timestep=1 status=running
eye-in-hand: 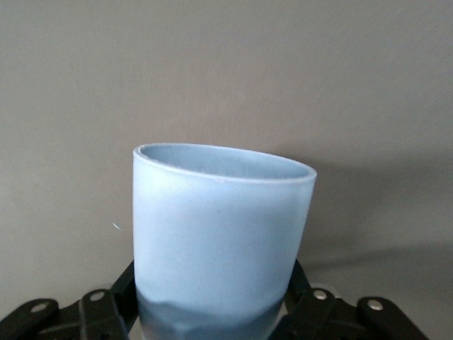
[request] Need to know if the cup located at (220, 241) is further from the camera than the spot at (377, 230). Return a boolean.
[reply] False
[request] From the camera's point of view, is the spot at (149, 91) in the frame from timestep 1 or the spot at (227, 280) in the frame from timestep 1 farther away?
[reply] The spot at (149, 91) in the frame from timestep 1.
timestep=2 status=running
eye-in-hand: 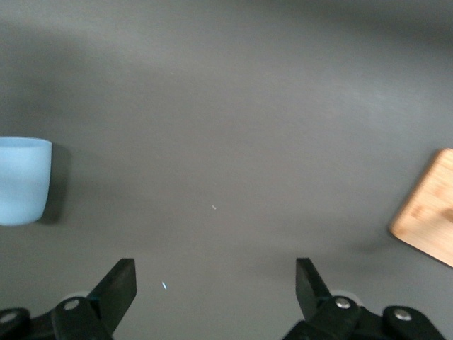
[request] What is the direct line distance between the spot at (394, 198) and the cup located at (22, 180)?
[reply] Roughly 0.546 m.
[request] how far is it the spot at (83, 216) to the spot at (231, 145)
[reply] Roughly 0.248 m.
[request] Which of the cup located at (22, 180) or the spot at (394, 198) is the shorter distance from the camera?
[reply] The cup located at (22, 180).
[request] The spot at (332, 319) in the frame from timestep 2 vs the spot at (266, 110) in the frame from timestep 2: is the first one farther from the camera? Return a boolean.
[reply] False
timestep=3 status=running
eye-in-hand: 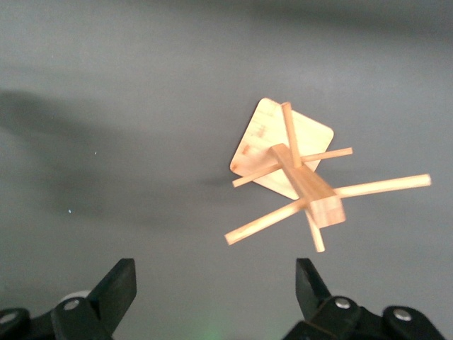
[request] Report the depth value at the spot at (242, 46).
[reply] Roughly 0.521 m.
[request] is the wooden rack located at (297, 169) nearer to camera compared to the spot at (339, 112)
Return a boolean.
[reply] True
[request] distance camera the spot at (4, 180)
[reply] Roughly 0.604 m.
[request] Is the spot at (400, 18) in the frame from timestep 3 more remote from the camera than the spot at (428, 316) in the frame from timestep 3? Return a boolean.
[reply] False
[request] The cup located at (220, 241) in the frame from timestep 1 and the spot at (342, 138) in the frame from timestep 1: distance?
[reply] Roughly 0.117 m.
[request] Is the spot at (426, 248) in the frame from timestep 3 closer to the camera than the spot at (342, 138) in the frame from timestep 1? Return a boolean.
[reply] False
